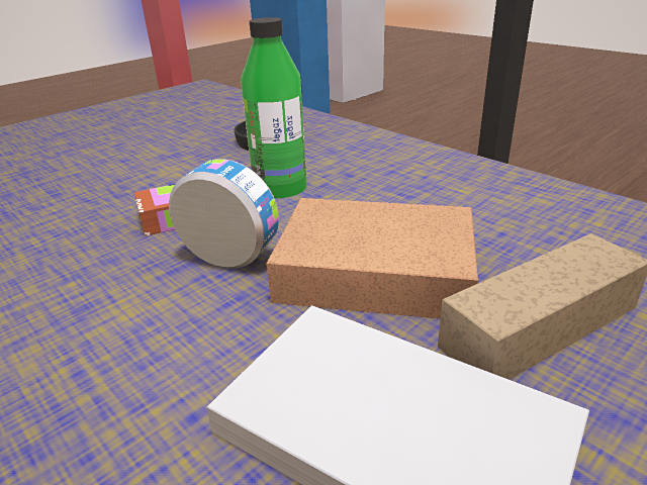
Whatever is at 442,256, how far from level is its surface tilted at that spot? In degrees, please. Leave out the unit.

0

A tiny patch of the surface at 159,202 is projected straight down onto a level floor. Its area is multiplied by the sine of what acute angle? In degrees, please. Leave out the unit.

88

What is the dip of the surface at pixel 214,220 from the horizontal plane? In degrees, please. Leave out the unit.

90

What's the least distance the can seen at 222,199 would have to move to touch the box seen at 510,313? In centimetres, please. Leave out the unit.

14.6

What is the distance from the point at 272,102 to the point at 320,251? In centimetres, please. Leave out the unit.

18.0

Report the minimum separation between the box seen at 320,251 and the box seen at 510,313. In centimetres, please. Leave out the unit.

0.6

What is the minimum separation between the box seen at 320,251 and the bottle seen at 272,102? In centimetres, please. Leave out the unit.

7.8

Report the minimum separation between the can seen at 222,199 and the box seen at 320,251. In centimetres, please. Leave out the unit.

0.7

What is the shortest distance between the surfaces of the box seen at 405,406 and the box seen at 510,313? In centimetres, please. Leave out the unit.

0.6

